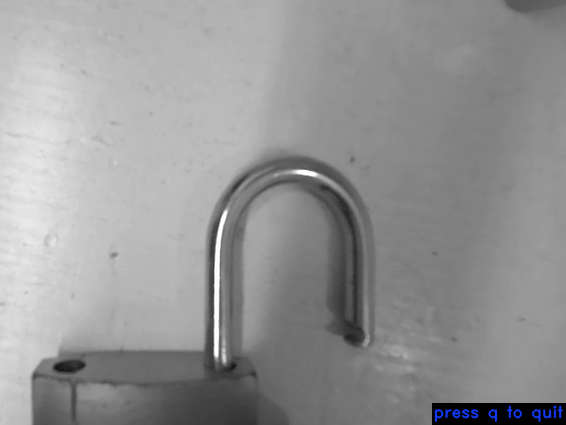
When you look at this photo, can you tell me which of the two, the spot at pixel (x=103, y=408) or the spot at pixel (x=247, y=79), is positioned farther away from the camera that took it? The spot at pixel (x=247, y=79).
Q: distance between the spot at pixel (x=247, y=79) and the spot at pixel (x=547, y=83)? 0.069 meters.
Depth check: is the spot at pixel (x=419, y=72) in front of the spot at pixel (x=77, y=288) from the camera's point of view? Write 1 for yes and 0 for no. 0
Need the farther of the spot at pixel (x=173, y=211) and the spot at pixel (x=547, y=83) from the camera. The spot at pixel (x=547, y=83).
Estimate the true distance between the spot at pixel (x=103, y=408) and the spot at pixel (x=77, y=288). 0.027 meters.
